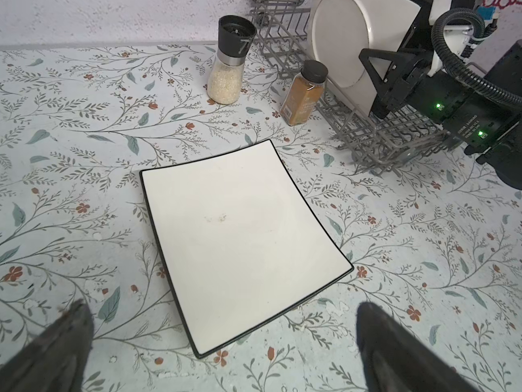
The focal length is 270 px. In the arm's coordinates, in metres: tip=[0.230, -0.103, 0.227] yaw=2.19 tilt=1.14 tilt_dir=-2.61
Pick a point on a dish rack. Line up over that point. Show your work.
Dish rack: at (401, 147)
Going straight down, the gripper lands at: (183, 368)
Gap right in the image: about 0.299 m
Gap up in the image: about 0.250 m
Image right, in the arm's axes = (cos(yaw), sin(yaw)) = (cos(2.19), sin(2.19)) = (-0.580, 0.814)
Image up, in the arm's axes = (-sin(yaw), cos(yaw)) = (-0.814, -0.580)
Move = gap right * image right + gap up * image up = 0.299 * (-0.580, 0.814) + 0.250 * (-0.814, -0.580) = (-0.377, 0.098) m
Target = tip + move = (0.230, -0.103) + (-0.377, 0.098) = (-0.147, -0.005) m
Distance to move = sqrt((-0.377)^2 + 0.098^2) = 0.390 m
Lined up before the move (within 0.02 m)? 0.390 >= 0.02, so no
